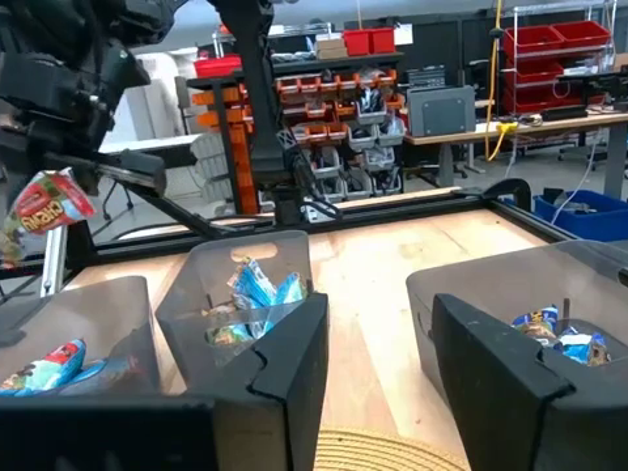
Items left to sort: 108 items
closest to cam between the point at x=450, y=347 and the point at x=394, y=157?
Depth-wise, of the point at x=450, y=347 and the point at x=394, y=157, the nearer is the point at x=450, y=347.
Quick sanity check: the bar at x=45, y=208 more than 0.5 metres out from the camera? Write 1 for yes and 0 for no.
0
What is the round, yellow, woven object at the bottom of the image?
It appears to be a woven mat.
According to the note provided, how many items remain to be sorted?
There are 108 items left to sort.
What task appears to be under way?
Sorting packaged snacks into bins.
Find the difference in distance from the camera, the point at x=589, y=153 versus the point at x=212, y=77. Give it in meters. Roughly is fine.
From the viewpoint, the point at x=589, y=153 is farther than the point at x=212, y=77 by approximately 1.0 metres.
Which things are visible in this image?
The image shows translucent grey bins, packaged items in colourful wrappers, a wooden tabletop, robotic equipment, a round yellow woven mat, and shelves and workbenches in the background.
